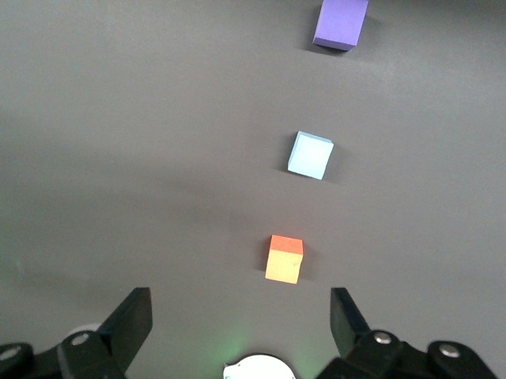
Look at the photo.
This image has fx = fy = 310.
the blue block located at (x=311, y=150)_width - 6.0 centimeters
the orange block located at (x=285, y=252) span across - 5.9 centimeters
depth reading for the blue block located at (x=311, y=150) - 50.9 centimeters
